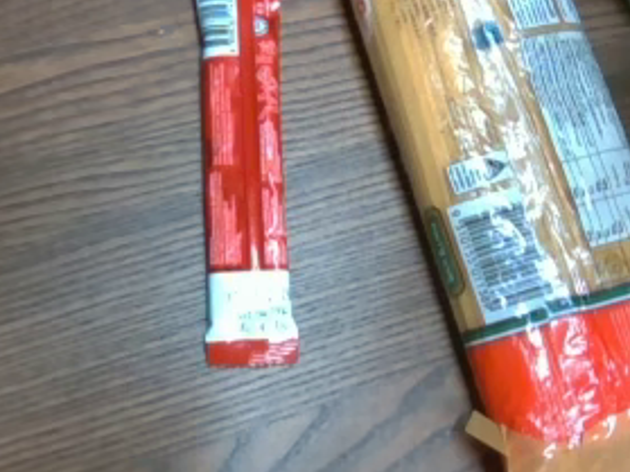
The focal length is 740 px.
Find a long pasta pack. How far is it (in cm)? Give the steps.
Location: (552, 260)
Endpoints: (419, 205), (621, 132)
Size in the image = sqrt((621 - 419)^2 + (205 - 132)^2) = 215 px
Physical size ≈ 7.7 cm
Distance = focal length * physical size / size in the image = 740 * 7.7 / 215 = 26.5 cm
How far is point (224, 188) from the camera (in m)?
0.271
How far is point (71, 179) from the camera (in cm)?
27.3
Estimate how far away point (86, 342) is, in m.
0.264
